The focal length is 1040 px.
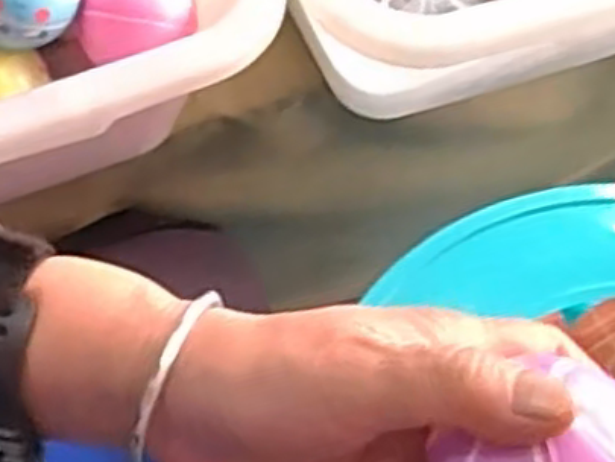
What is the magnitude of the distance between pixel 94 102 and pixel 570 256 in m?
0.220

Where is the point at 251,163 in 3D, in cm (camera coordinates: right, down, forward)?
(-4.0, -4.8, 74.1)

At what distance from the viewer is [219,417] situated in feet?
0.940

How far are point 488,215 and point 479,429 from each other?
0.211 meters

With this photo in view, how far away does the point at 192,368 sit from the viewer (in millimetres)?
292

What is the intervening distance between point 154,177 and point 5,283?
0.419 meters

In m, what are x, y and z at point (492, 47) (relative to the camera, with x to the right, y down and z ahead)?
(0.089, -0.089, 0.518)

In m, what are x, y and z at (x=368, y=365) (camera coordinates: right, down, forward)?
(0.016, 0.035, 0.281)

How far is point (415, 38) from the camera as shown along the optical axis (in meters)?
0.513

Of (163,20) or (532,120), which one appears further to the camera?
(532,120)

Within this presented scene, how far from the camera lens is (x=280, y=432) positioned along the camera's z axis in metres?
0.284

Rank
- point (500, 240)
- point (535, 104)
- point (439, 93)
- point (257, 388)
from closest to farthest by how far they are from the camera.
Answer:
point (257, 388) < point (500, 240) < point (439, 93) < point (535, 104)

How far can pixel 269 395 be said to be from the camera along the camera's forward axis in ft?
0.924

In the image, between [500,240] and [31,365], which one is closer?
[31,365]

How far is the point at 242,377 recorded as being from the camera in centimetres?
28.4

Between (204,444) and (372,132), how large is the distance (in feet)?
1.593

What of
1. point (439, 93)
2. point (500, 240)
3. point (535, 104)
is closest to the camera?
point (500, 240)

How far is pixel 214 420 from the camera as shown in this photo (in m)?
0.288

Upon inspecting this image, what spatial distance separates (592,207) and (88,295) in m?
0.255

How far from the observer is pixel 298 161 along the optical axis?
2.495ft

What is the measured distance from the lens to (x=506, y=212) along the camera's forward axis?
474 mm

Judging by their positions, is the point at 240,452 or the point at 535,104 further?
the point at 535,104
